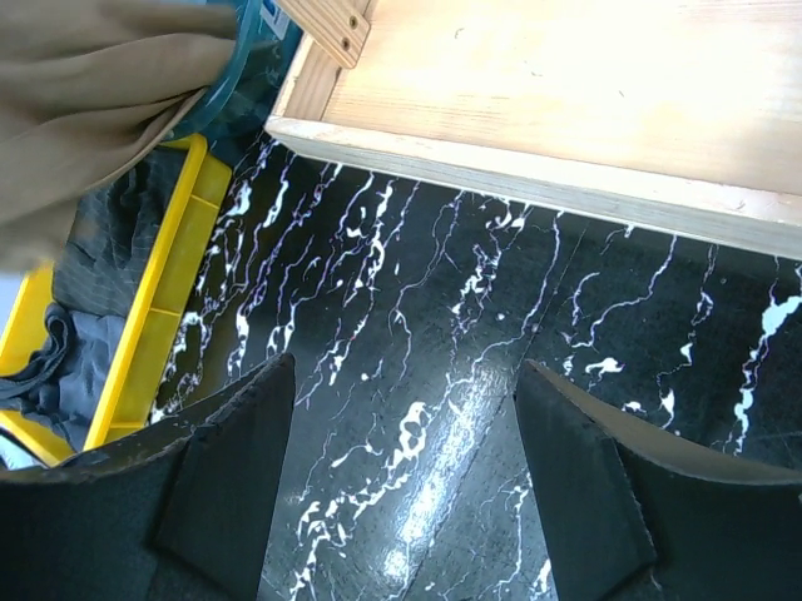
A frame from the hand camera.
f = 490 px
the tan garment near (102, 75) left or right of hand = left
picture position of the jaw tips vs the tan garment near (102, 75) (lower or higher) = lower
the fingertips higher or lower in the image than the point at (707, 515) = higher
